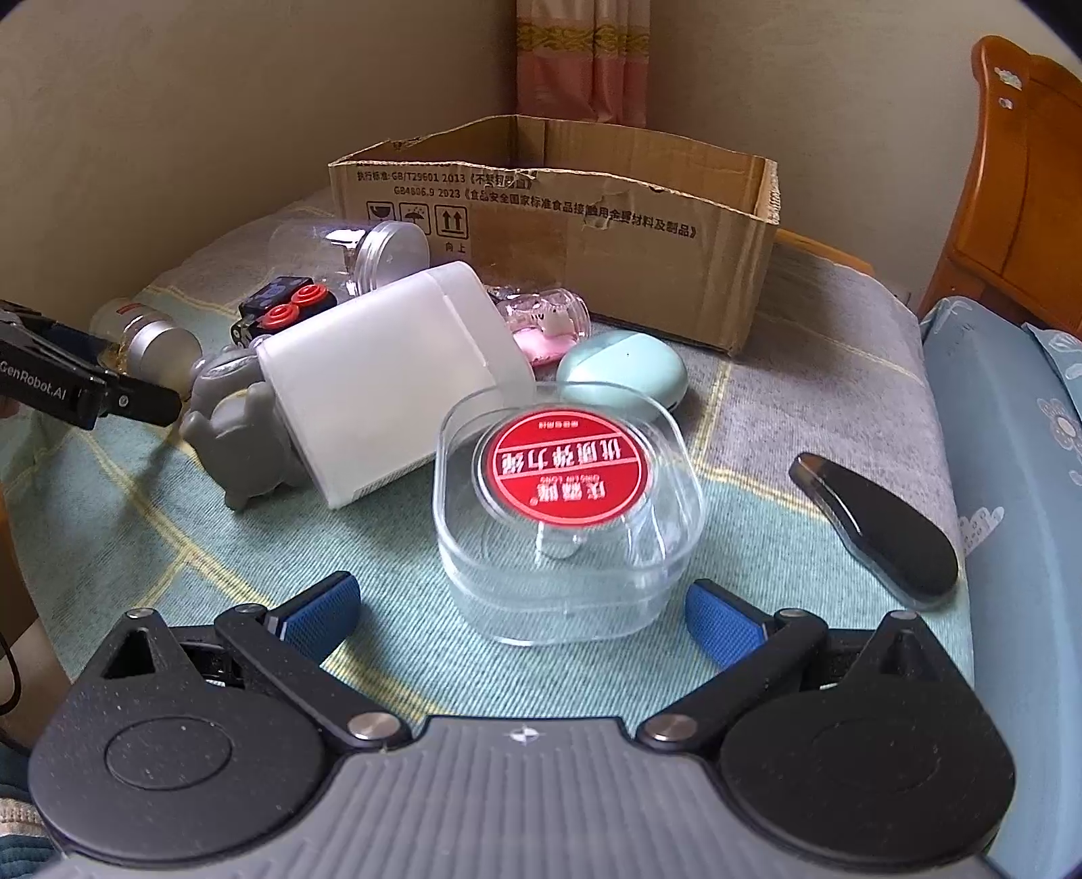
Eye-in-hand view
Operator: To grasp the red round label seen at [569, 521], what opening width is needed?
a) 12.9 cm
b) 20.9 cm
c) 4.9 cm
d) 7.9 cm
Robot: c
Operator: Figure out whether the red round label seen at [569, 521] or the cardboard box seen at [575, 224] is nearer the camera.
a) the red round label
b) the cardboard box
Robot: a
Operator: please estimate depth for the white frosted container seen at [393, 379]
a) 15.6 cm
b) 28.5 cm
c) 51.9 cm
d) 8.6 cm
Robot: a
